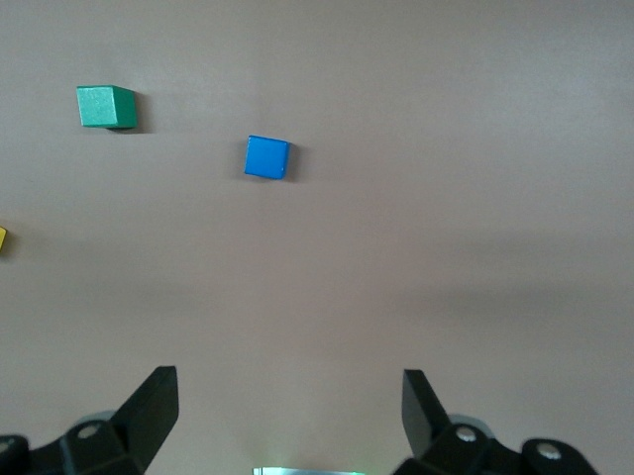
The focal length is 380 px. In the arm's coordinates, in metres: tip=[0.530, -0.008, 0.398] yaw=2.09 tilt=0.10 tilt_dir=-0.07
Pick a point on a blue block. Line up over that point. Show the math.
Blue block: pixel (267, 153)
Going straight down, the gripper lands at: (325, 224)
Gap right in the picture ~ -0.068 m
Gap up in the picture ~ 0.100 m
Picture right, in the arm's axes = (cos(yaw), sin(yaw)) = (cos(2.09), sin(2.09)) = (-0.496, 0.868)
Picture up, in the arm's axes = (-sin(yaw), cos(yaw)) = (-0.868, -0.496)
Move = gap right * picture right + gap up * picture up = -0.068 * (-0.496, 0.868) + 0.100 * (-0.868, -0.496) = (-0.053, -0.109) m
New position = tip + move = (0.530, -0.008) + (-0.053, -0.109) = (0.477, -0.117) m
Distance to move = sqrt((-0.053)**2 + (-0.109)**2) = 0.121 m
Lined up before moving (within 0.02 m)? 0.121 >= 0.02, so no
